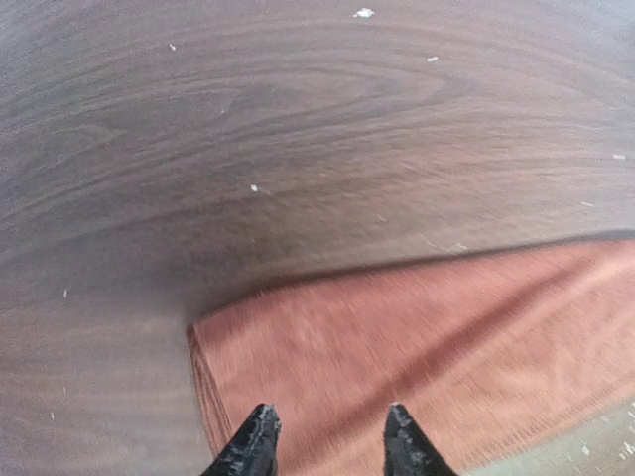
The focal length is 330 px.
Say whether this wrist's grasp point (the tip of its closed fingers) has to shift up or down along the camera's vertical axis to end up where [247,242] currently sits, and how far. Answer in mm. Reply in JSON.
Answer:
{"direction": "up", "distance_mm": 56}

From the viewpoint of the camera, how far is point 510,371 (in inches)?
7.40

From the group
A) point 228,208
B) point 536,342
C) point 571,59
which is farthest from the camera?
point 571,59

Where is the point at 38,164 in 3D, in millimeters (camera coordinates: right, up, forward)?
(-183, 54, 154)

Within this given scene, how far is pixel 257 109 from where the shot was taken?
6.84 inches

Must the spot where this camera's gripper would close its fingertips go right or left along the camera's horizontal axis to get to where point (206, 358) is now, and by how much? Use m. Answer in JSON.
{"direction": "left", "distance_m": 0.065}

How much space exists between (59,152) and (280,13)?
16.6 centimetres

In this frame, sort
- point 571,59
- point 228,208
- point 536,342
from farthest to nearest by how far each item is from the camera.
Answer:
point 571,59 > point 536,342 > point 228,208

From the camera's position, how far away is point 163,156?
0.544 ft

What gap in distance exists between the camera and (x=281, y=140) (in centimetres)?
17.5

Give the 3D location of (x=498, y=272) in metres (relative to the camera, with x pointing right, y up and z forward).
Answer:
(0.108, -0.015, 0.189)

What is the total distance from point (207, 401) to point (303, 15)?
0.789ft

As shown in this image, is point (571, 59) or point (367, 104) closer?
point (367, 104)

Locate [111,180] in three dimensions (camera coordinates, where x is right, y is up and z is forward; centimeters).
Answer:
(-12.2, 3.8, 16.1)

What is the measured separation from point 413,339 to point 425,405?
0.143 ft

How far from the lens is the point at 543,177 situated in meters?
0.20

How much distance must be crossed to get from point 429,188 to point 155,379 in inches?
7.47

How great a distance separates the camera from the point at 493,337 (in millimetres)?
187

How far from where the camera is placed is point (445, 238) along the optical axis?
18.5 cm

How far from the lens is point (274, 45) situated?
176 mm

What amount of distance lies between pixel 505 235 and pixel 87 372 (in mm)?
270

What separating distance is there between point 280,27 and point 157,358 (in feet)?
0.69

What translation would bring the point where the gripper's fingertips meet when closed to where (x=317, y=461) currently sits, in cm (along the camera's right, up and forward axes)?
(-0.6, -7.3, 7.6)

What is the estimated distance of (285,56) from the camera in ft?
0.58

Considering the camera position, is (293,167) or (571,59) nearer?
(293,167)

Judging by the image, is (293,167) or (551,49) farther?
(551,49)

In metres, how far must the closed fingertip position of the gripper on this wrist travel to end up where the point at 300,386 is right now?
0.08
